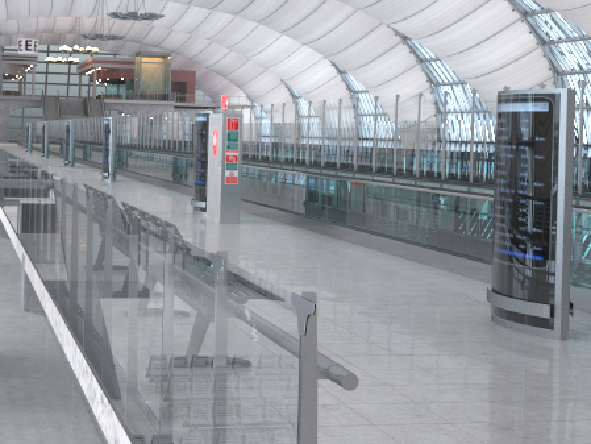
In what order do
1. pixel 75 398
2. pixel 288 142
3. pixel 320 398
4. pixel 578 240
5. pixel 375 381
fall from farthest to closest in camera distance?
pixel 75 398 → pixel 288 142 → pixel 578 240 → pixel 375 381 → pixel 320 398

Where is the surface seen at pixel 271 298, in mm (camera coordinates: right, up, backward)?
(-66, -207, -3212)

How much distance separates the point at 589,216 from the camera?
35.2 ft

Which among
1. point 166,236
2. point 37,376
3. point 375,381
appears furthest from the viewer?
point 37,376

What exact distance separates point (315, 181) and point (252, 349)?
596 inches

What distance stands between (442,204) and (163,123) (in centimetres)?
2753

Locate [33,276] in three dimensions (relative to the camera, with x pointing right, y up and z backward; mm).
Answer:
(-2852, -591, -12613)

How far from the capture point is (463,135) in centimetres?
1686

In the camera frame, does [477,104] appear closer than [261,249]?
No

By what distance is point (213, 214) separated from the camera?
19.7 meters

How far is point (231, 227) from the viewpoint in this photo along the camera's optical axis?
18.6 meters

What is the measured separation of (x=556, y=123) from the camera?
8.93 m

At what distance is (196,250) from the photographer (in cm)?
418

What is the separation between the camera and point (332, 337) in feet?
28.5

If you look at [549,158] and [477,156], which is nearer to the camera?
[549,158]

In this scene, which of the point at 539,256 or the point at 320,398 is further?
the point at 539,256

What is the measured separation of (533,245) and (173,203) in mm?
15762

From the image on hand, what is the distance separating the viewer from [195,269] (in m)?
4.20

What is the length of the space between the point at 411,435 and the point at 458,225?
7.62m

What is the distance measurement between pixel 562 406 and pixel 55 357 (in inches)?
1090

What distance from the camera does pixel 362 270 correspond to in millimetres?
13125

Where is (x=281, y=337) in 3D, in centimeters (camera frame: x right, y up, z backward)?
(-4, -30, -312)

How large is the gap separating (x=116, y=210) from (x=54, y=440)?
19106 millimetres
